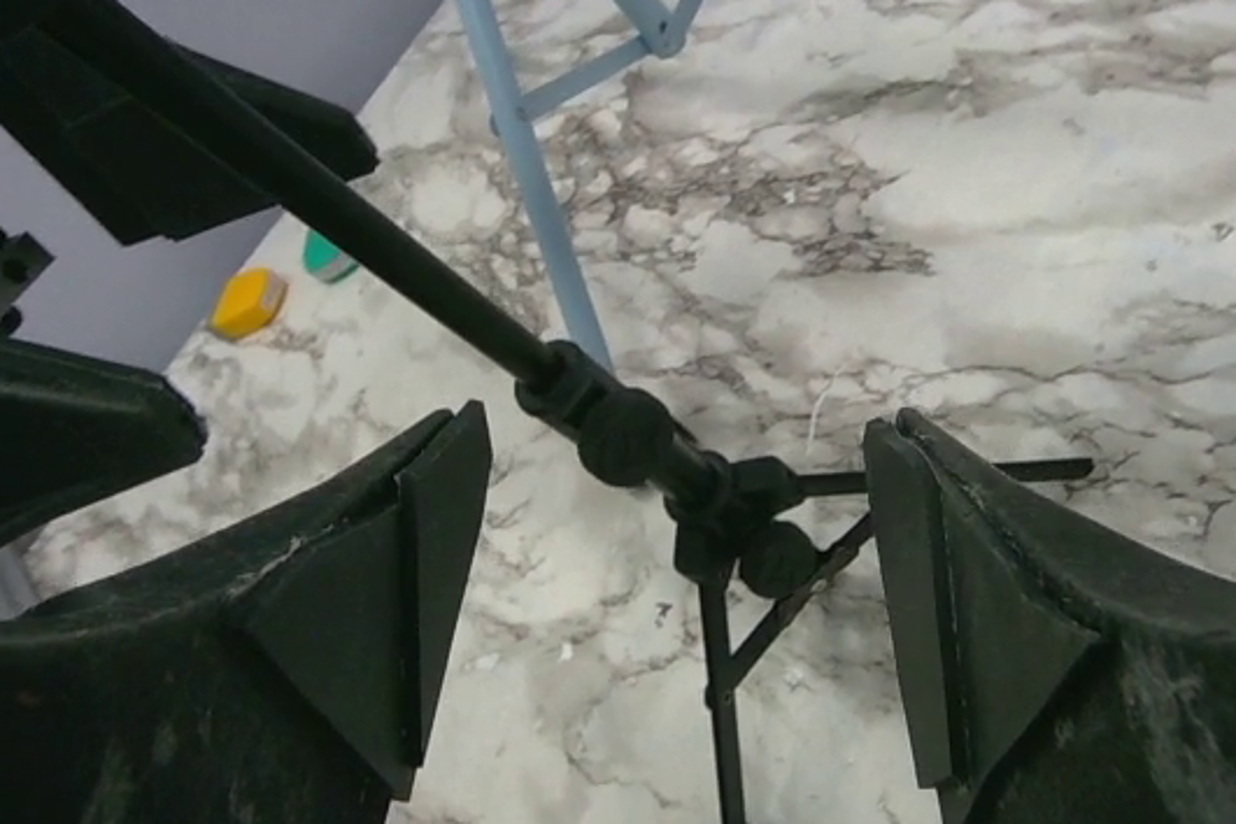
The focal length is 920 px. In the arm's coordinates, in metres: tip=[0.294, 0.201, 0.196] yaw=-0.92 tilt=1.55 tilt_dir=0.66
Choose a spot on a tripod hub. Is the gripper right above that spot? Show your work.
Tripod hub: at (746, 503)
Where the gripper would land: (993, 706)
Offset right in the image ≈ -0.035 m
Offset up in the image ≈ 0.035 m
Image right, in the arm's axes = (cos(yaw), sin(yaw)) = (cos(-0.92), sin(-0.92)) = (0.606, -0.796)
Image up, in the arm's axes = (-sin(yaw), cos(yaw)) = (0.796, 0.606)
Move = offset right · image right + offset up · image up = -0.035 · (0.606, -0.796) + 0.035 · (0.796, 0.606) = (0.007, 0.049) m
New position = tip + move = (0.294, 0.201) + (0.007, 0.049) = (0.301, 0.250) m
Length of the move = √(0.007² + 0.049²) = 0.049 m
Lined up (within 0.02 m)? 0.049 ≥ 0.02, so no
